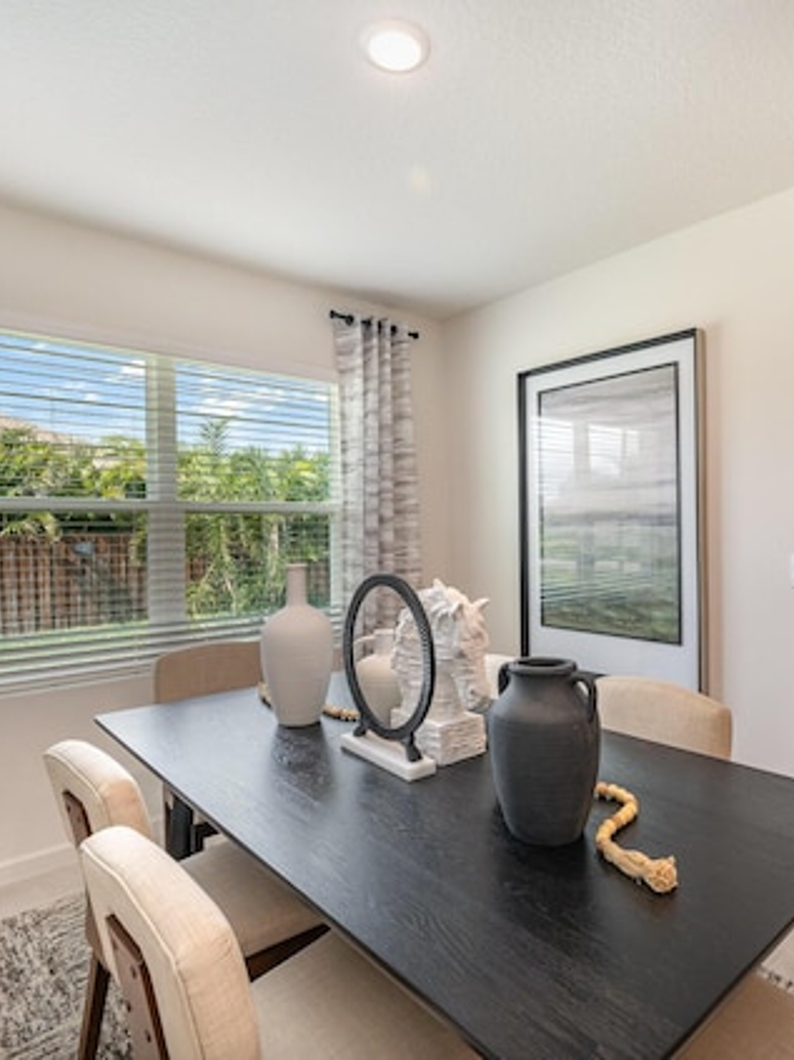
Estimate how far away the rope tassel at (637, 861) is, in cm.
104.7
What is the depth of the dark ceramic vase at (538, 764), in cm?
110.7
